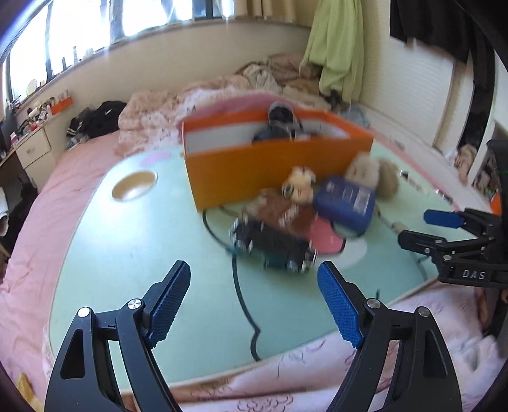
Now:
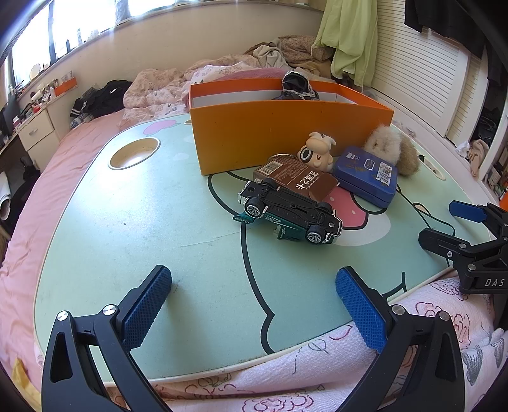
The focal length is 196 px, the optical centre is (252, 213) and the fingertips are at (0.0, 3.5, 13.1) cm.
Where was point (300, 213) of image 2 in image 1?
[280, 246]
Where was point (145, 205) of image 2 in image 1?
[149, 239]
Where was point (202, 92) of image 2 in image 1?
[194, 128]
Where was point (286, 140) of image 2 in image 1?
[271, 174]
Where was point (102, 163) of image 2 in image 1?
[104, 194]
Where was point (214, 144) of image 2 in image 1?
[206, 184]
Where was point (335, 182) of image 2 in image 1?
[314, 214]
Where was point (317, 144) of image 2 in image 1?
[297, 181]
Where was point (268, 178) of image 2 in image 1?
[254, 217]
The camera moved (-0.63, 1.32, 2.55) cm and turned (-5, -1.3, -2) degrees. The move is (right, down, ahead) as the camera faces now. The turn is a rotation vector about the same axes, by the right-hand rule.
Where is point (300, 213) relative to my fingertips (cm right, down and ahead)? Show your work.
In image 1: (280, 246)
Lens distortion: small
With the camera's turn undone = (280, 246) rotated by (5, 1.3, 2) degrees = (283, 230)
Disparity in x = 283 − 300 = -17 px
Pixels from centre = 283 − 252 = 31 px
Depth = (focal length × move right − pixels from centre × move ahead) ÷ disparity = (196 × (-0.63) − 31 × 2.55) ÷ (-17) = (-123.48 − 79.05) ÷ (-17) = -202.53 ÷ (-17) = 11.9 cm
Right of the camera = (x − centre x) × depth ÷ focal length = (300 − 252) × 11.9 ÷ 196 = 2.9 cm
Down from the camera = (y − centre y) × depth ÷ focal length = (213 − 213) × 11.9 ÷ 196 = 0.0 cm
From the fingertips = (right, down, depth) − fingertips = (2.9, 0.0, 11.9) − (0.0, 3.5, 13.1) = (2.9, -3.5, -1.2) cm
Would the fingertips close on that exact spot? no
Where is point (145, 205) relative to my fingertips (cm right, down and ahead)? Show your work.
In image 1: (149, 239)
Lens distortion: too large to triangulate
Estimated depth ≈ 15.6 cm
Right of the camera ≈ -9.5 cm
Down from the camera ≈ -0.7 cm
From the fingertips = (right, down, depth) − fingertips = (-9.5, -0.7, 15.6) − (0.0, 3.5, 13.1) = (-9.5, -4.2, 2.5) cm
Would the fingertips close on that exact spot? no
